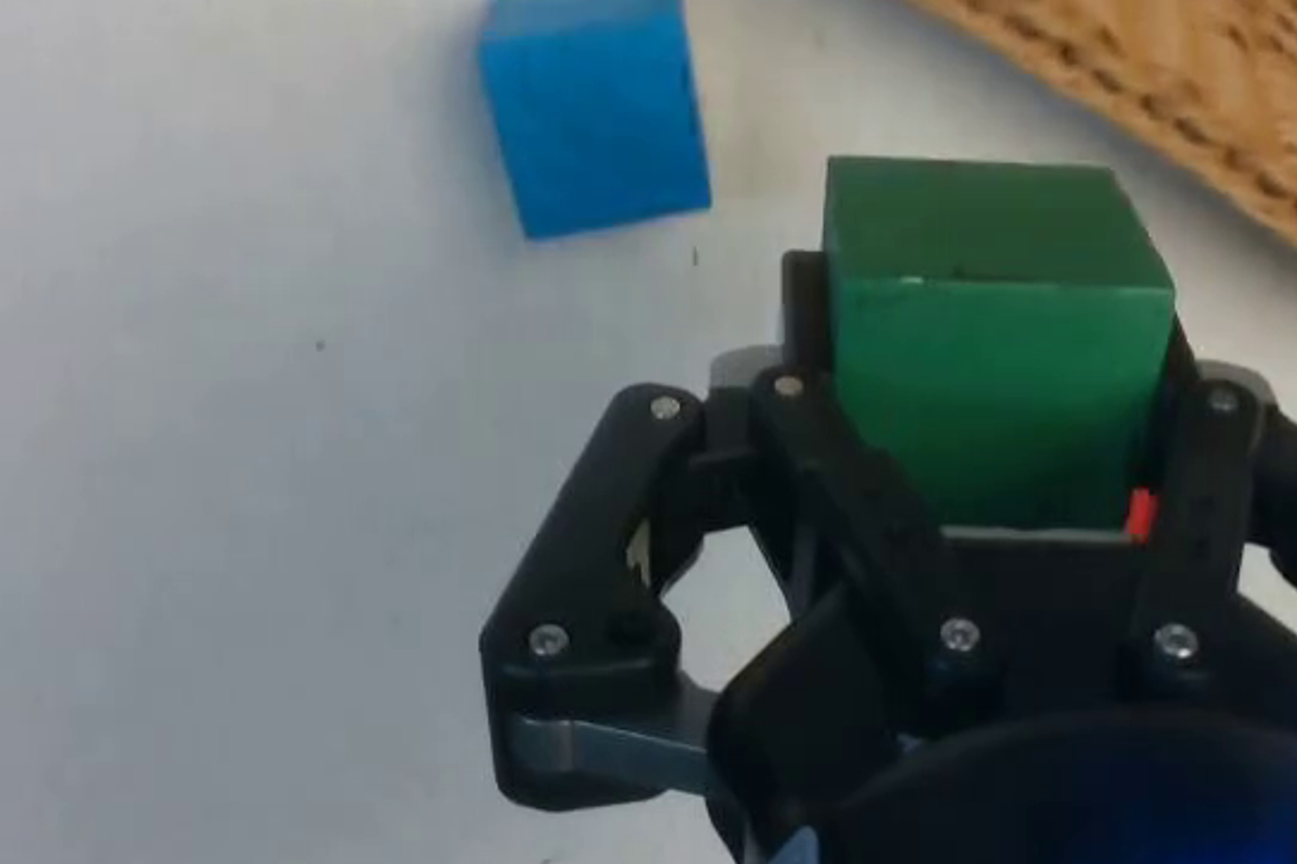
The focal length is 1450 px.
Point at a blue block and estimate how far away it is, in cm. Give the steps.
Pixel: (582, 58)
Opposite edges: (496, 121), (693, 83)
Size in pixels = √((693 − 496)² + (121 − 83)²) = 201 px
Real size ≈ 4.8 cm
Depth = focal length × real size / size in pixels = 1450 × 4.8 / 201 = 34.6 cm
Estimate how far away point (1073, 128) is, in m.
0.413
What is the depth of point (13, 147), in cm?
39.2
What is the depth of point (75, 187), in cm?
39.9
